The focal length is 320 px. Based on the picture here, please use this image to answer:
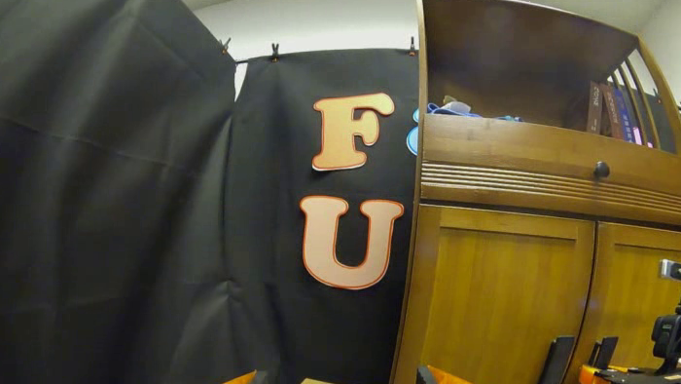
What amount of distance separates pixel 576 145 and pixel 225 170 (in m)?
1.037

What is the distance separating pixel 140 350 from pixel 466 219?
868 millimetres

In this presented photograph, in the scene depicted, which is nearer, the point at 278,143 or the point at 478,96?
the point at 478,96

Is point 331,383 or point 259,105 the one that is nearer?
point 331,383

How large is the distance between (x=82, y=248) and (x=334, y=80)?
41.23 inches

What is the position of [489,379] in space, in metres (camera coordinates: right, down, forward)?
(0.232, 0.315, 0.353)

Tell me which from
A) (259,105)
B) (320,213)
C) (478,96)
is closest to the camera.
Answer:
(478,96)

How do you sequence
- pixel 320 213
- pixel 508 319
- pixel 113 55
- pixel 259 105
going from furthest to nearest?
pixel 259 105 > pixel 320 213 > pixel 113 55 > pixel 508 319

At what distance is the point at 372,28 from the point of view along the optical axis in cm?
120.0

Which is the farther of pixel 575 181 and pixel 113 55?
pixel 113 55

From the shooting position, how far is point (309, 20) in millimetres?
1249

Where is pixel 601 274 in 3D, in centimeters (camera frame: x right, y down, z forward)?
(40.2, 12.4, 33.7)

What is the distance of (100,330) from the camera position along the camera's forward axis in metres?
0.495

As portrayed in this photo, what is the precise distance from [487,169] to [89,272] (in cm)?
80.5

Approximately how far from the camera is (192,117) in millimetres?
925

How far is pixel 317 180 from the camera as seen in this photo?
1.058 meters

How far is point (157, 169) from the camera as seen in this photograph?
75.8 centimetres

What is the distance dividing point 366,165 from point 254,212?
434 millimetres

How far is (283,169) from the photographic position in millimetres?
1106

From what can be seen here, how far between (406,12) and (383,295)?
4.353 ft

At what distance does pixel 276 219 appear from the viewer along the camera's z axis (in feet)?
3.537

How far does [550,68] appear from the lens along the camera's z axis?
2.434ft

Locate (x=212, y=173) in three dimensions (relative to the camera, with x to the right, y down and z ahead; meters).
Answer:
(-0.439, -0.080, 1.011)
